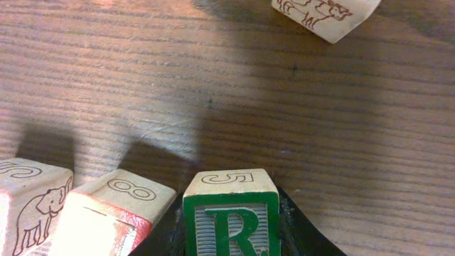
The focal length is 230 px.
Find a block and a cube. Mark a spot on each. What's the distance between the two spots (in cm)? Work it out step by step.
Block: at (231, 201), depth ≈ 7.1 cm
Cube: at (116, 205), depth ≈ 7.5 cm
Difference in the image plane ≈ 3.7 cm
Depth difference = 7.5 − 7.1 = 0.4 cm
Straight-line distance = √(difference in the image plane² + depth difference²) = √(3.7² + 0.4²) = 3.7 cm
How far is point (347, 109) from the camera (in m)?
0.097
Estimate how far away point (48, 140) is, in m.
0.106
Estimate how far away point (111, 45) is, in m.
0.102
